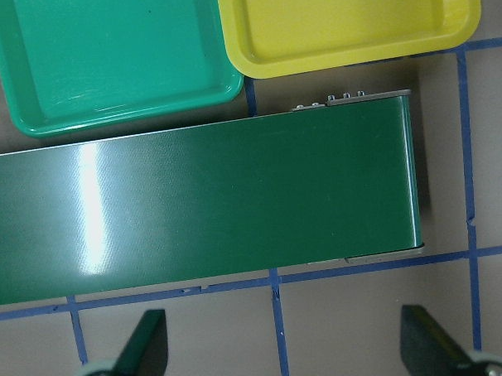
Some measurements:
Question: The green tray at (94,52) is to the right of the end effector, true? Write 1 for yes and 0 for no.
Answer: 0

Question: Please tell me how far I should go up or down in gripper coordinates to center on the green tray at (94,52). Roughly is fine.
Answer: up 0.16 metres

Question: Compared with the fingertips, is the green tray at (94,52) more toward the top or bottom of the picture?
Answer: top

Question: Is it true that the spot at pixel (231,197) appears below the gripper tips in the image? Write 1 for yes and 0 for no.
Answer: 0

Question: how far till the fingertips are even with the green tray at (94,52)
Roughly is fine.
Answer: about 0.28 metres

